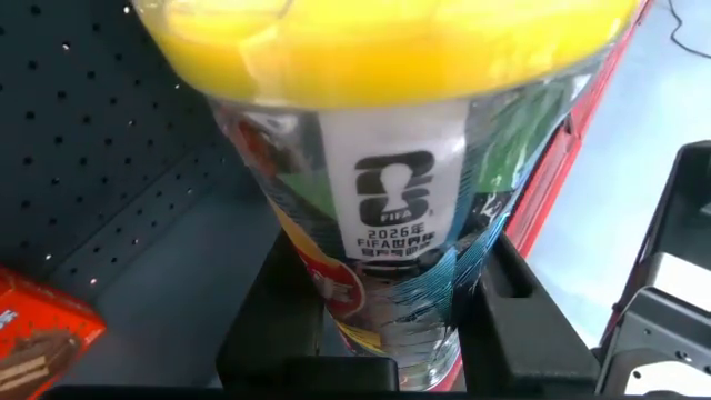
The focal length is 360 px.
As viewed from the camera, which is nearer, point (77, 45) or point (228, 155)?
point (77, 45)

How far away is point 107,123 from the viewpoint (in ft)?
0.95

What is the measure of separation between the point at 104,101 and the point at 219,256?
16.0cm

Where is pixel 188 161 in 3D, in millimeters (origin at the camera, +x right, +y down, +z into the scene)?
(-166, -45, 363)

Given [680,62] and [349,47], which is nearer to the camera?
[349,47]

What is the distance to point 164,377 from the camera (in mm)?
291

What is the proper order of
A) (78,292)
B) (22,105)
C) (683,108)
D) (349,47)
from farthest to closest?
(683,108)
(78,292)
(22,105)
(349,47)

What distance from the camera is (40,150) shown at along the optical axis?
262 mm

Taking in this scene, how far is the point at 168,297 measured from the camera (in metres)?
0.33

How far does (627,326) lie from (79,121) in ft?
1.80

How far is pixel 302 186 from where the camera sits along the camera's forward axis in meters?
0.05

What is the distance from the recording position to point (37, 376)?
280mm

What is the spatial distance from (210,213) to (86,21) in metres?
0.19

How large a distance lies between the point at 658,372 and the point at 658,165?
1568mm

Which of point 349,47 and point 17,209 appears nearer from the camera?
point 349,47

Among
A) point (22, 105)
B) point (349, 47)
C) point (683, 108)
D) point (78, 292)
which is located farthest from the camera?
point (683, 108)

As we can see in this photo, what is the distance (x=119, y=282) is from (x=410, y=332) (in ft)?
1.18

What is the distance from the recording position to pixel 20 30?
230 mm

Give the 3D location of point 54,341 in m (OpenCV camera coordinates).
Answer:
(-0.232, 0.104, 0.280)

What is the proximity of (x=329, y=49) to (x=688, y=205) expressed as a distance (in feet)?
1.85

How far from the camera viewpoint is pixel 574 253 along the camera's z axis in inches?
50.75

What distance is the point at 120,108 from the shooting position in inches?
11.54

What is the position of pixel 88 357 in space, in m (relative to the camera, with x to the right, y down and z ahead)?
(-0.225, 0.127, 0.306)
